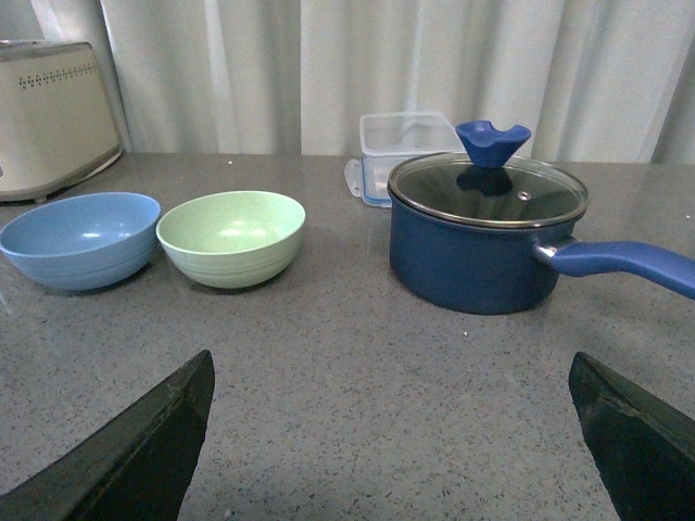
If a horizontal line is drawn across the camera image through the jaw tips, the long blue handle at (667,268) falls above it.
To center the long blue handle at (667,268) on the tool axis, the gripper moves 18.1 cm to the right and 5.9 cm down.
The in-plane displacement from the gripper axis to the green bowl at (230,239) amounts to 13.3 cm to the left and 13.5 cm down.
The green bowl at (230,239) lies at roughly 45.7 cm from the camera.
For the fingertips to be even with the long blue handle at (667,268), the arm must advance 14.4 cm.
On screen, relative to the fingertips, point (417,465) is lower.
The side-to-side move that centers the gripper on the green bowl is 13.3 cm to the left.
